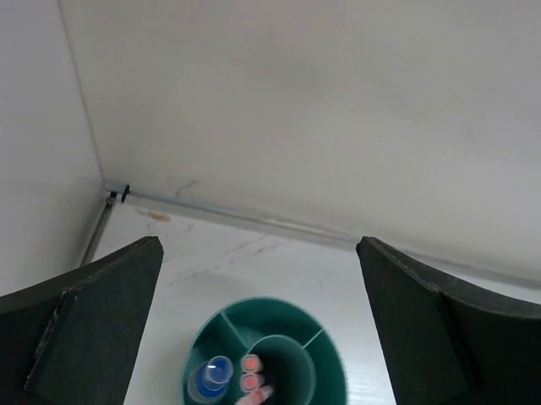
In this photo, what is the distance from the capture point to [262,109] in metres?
0.358

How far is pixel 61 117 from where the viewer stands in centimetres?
31.7

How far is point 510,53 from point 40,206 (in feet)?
1.481

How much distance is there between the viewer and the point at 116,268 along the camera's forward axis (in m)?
0.108

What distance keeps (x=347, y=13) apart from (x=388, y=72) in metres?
0.069

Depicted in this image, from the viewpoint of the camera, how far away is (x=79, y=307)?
0.287 feet

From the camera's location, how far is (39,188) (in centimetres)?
30.3

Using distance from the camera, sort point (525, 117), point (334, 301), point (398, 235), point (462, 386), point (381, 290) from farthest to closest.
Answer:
point (398, 235) > point (334, 301) > point (525, 117) > point (381, 290) > point (462, 386)

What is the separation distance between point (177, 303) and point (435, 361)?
0.352 metres

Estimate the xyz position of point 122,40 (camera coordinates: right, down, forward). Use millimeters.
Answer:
(-139, -156, 304)

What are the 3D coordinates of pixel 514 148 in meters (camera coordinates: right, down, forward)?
(0.275, -0.068, 0.373)

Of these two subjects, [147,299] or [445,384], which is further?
[147,299]

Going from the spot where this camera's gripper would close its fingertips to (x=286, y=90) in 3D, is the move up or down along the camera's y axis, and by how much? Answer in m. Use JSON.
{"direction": "up", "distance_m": 0.135}

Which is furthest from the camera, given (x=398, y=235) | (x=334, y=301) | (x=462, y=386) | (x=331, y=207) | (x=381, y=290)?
(x=398, y=235)

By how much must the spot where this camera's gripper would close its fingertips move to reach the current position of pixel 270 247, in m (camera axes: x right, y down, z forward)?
(0.003, 0.042, 0.327)

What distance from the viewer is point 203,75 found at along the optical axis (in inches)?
12.96

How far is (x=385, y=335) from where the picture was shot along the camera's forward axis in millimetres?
118

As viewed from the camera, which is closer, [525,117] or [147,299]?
[147,299]

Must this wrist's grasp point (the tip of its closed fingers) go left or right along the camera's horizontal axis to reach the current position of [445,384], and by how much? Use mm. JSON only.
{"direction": "right", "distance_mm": 47}

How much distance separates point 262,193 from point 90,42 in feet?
0.874

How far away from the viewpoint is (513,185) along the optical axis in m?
0.421

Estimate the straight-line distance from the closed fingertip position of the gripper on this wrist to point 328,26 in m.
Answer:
0.223

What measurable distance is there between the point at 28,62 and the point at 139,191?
0.248 metres

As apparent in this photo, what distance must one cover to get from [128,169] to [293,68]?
27.1cm

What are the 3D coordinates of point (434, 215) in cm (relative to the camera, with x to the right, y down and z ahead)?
(23.9, 1.2, 48.5)

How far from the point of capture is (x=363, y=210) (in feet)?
1.605

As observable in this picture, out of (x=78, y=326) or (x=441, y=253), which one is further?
(x=441, y=253)
